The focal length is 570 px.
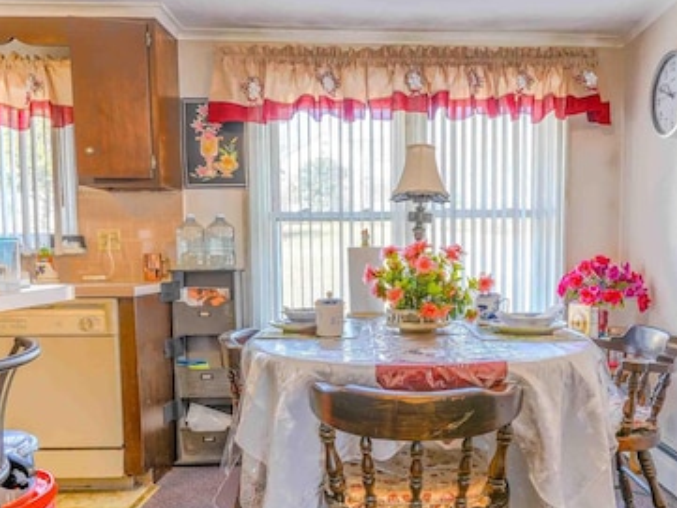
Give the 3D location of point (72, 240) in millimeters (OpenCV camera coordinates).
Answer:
(-1463, -60, 3404)

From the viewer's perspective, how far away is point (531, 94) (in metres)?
3.14

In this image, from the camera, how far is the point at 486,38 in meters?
3.23

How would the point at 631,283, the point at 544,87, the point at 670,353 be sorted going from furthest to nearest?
the point at 544,87
the point at 631,283
the point at 670,353

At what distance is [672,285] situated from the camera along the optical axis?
8.46 ft

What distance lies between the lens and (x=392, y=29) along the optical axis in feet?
10.6

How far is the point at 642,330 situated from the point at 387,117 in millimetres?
1768

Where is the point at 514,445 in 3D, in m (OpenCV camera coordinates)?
(0.55, 0.59, 1.67)

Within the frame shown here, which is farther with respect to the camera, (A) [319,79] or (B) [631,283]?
(A) [319,79]

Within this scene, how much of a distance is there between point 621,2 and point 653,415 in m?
2.04

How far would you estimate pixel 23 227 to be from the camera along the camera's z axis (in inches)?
134

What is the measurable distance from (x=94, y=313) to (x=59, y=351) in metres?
0.24

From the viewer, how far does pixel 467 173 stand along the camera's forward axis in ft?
10.7

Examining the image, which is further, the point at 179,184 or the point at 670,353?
the point at 179,184

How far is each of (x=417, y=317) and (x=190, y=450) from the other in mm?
1731

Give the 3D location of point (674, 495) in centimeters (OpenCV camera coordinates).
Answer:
(154, 111, 238)

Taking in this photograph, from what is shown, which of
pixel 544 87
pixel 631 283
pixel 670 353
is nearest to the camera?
pixel 670 353

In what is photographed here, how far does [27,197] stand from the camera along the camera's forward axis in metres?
3.39

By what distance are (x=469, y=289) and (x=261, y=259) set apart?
1606 mm

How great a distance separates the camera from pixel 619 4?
2.80m

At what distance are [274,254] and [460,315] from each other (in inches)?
60.1

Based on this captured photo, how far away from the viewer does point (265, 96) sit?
3216 millimetres

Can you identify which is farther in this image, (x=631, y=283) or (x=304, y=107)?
(x=304, y=107)
